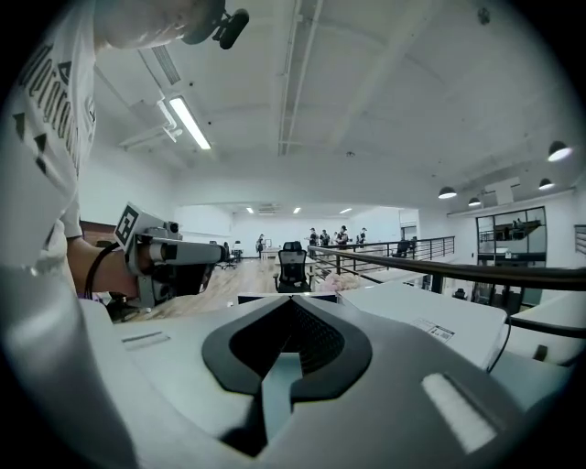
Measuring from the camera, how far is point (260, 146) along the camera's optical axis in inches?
120.70

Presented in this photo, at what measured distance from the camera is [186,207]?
3.492 meters

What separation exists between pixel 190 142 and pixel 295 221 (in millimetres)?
4139

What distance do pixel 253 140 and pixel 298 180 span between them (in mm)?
1480

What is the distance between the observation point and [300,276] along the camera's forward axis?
2.455 m

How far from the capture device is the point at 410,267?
750mm

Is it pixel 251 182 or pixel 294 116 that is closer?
pixel 294 116

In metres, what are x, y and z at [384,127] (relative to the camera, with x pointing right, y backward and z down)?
(1.997, -2.351, -2.254)

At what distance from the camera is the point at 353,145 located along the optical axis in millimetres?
3079

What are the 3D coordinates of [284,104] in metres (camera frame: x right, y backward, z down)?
(-0.161, -1.834, -2.051)

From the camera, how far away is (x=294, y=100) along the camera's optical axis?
184.2cm

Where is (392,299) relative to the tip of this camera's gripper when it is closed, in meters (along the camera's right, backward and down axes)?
(0.303, -0.234, 0.160)

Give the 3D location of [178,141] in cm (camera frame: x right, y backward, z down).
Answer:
(-259.5, -225.2, -196.7)

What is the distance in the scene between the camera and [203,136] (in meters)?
1.798

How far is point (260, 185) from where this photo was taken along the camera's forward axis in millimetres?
3346

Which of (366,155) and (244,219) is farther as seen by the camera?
(244,219)

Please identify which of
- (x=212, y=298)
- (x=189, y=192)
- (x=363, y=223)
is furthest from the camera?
(x=363, y=223)

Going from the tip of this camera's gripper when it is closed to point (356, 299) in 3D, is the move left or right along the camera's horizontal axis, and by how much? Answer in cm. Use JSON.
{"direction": "right", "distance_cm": 20.0}

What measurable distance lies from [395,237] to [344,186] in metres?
3.577

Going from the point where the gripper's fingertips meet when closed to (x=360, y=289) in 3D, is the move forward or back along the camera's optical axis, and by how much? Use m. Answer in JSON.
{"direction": "forward", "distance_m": 0.339}

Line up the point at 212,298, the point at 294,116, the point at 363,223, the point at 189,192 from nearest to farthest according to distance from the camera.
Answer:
the point at 294,116
the point at 212,298
the point at 189,192
the point at 363,223

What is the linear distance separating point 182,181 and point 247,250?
3283mm

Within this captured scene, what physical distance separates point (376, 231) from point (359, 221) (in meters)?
0.843

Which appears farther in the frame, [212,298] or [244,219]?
[244,219]

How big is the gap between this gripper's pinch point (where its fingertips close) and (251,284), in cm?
393.1

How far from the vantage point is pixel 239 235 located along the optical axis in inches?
206.24

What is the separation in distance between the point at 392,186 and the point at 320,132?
282.1 cm
